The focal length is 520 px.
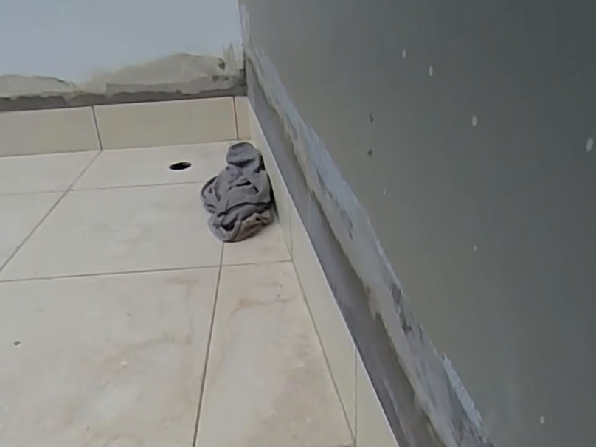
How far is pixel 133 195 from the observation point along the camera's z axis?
1.201m

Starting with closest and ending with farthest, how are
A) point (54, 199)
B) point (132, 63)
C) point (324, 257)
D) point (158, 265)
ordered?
point (324, 257)
point (158, 265)
point (54, 199)
point (132, 63)

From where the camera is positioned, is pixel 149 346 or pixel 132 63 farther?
pixel 132 63

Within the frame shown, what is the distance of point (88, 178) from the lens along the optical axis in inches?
51.52

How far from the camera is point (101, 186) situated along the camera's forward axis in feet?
4.146

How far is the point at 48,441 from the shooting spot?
591 millimetres

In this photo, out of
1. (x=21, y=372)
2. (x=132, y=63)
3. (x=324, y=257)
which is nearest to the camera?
(x=324, y=257)

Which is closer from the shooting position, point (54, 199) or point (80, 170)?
point (54, 199)

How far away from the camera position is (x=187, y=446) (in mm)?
574

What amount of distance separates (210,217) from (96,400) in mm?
466

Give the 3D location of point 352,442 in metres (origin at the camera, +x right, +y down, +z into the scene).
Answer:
(0.059, 0.238, 0.565)

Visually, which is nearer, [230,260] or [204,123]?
[230,260]

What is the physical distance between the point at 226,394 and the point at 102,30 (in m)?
0.763

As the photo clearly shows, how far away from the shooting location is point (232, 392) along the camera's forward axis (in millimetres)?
643

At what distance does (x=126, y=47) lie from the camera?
1217 millimetres

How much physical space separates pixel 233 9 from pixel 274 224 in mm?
504

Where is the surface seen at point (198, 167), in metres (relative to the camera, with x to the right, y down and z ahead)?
(-0.257, -0.145, 1.337)

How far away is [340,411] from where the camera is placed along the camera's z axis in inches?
24.14

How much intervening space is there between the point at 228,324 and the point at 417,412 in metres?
0.450

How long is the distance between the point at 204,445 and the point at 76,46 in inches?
35.37

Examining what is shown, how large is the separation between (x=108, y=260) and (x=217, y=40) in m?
0.653

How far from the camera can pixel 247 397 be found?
24.87 inches

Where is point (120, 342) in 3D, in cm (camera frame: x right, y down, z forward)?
(-25.0, 16.8, 73.4)
